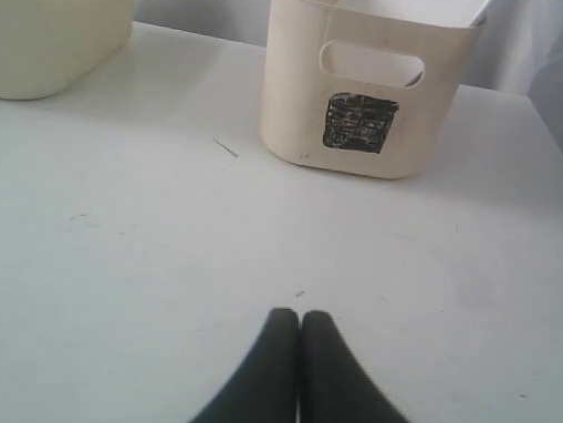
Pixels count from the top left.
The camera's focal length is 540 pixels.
Range to the surface at 189,82? A rough figure will do. Reply in plain English. Roughly 61 cm.
Range to the surface at 363,109? A rough figure will do. Reply in plain English. Roughly 42 cm.
Range to the surface at 131,265? A rough figure will do. Reply in plain English. Roughly 37 cm.
